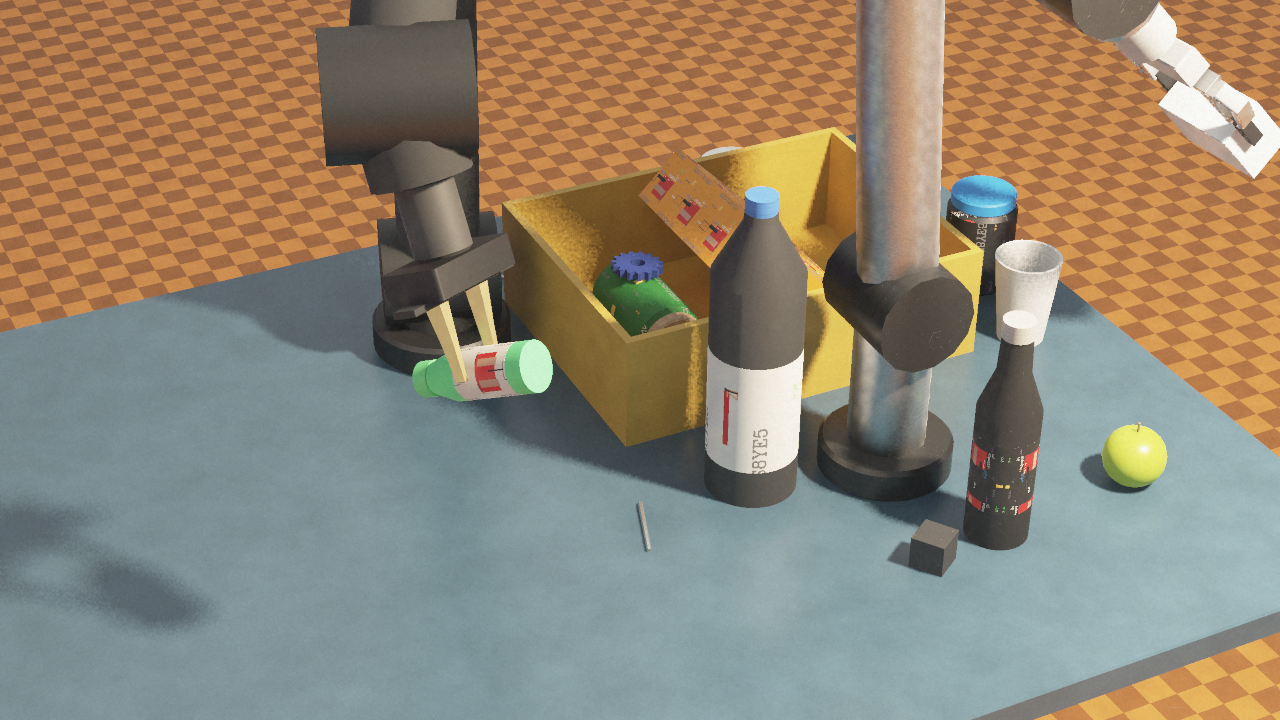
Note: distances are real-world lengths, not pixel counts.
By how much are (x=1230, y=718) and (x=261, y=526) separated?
1.385 m

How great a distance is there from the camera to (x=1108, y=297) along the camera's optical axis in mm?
3752

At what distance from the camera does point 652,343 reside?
2.173 metres

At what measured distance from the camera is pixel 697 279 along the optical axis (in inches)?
97.76

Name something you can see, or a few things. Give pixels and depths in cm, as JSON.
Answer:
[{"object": "bottle", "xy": [1005, 443], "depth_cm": 202.8}]

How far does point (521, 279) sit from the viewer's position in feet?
7.824

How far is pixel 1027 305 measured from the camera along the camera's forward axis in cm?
234.4

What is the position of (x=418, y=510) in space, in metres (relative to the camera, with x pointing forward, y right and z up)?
(2.137, -0.207, -0.141)

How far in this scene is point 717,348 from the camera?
2.069 metres

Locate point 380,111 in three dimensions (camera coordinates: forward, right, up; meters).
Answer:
(1.728, -0.196, 0.188)

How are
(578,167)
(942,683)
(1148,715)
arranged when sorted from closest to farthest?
1. (942,683)
2. (1148,715)
3. (578,167)

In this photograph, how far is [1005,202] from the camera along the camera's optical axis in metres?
2.408

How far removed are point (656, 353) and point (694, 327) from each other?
1.75 inches

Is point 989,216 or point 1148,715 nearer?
point 989,216

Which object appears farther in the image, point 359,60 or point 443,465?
point 443,465

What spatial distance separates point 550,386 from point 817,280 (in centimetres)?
29.1

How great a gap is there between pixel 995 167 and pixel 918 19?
226.2cm

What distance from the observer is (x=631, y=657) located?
77.33 inches
